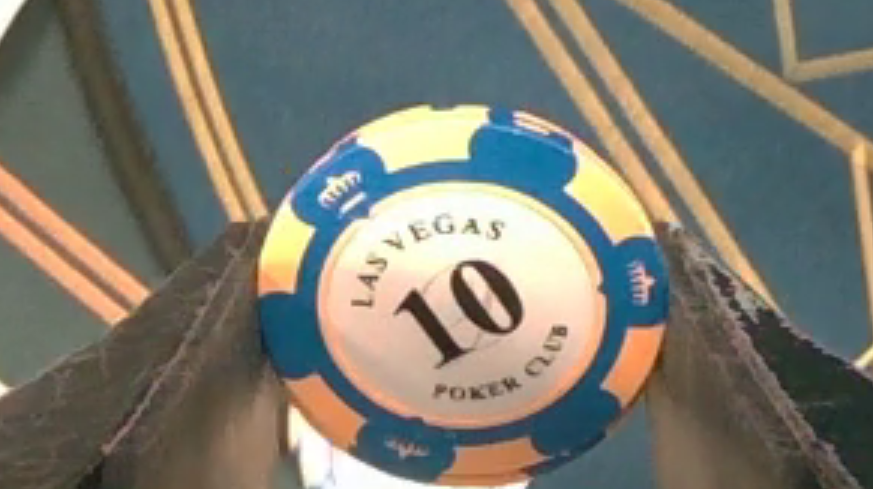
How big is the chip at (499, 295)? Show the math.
Physical size ≈ 3.9 cm
Edges: (259, 295), (664, 295)
Size in the image = 664 - 259 = 405 px
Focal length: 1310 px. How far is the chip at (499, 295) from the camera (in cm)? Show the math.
Distance = focal length · physical size / size in the image = 1310 · 3.9 / 405 = 12.6 cm
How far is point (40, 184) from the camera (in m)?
0.279
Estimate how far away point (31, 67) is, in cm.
27.2
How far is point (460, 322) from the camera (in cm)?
12.5
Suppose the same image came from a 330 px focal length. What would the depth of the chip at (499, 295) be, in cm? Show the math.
Distance = focal length · physical size / size in the image = 330 · 3.9 / 405 = 3.2 cm
